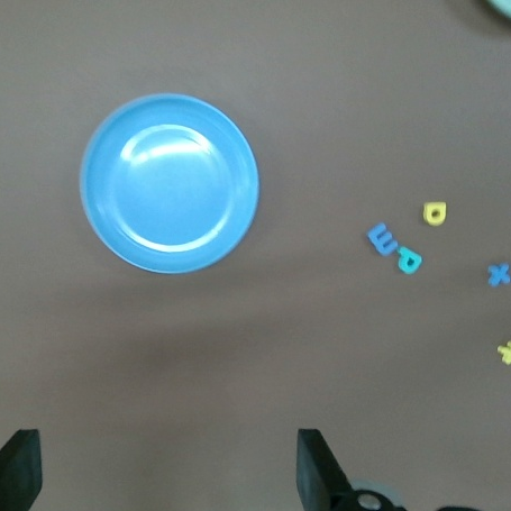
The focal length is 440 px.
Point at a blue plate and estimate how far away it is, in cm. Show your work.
Pixel: (170, 184)
Opposite edges: (169, 94), (169, 272)
Apparent size = 272 - 94 = 178 px
True size ≈ 19.6 cm
Distance = focal length * true size / apparent size = 440 * 19.6 / 178 = 48.4 cm
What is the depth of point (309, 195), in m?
0.519
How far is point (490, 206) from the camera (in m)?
0.530
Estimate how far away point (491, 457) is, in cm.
60.5
